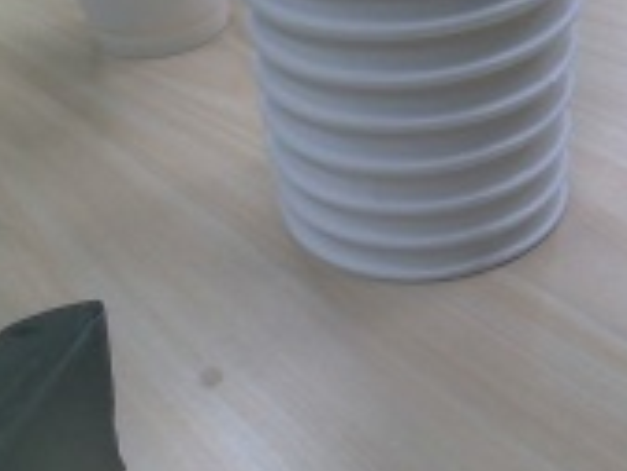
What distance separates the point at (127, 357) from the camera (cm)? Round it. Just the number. 21
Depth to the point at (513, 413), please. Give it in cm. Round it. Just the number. 18
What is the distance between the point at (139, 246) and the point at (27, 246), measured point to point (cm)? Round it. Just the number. 4
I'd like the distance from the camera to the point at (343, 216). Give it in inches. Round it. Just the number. 8
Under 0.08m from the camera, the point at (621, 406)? no
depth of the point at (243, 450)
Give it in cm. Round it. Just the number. 18
